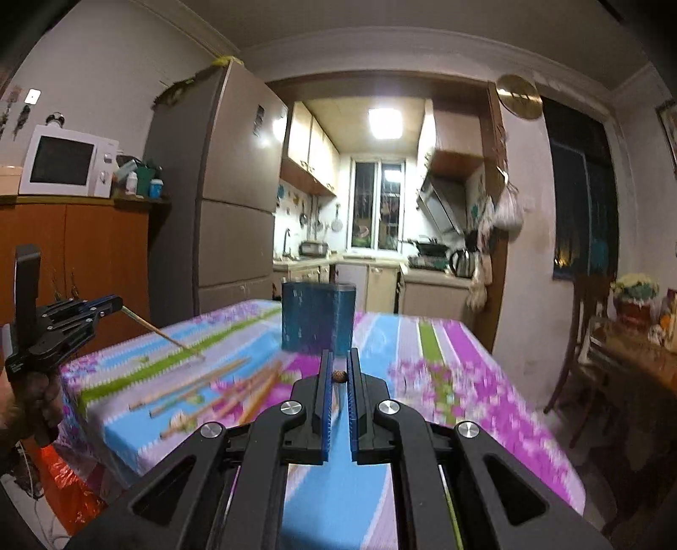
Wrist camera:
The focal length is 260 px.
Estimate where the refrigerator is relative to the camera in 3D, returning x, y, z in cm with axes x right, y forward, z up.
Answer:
(-48.9, 84.9, 58.0)
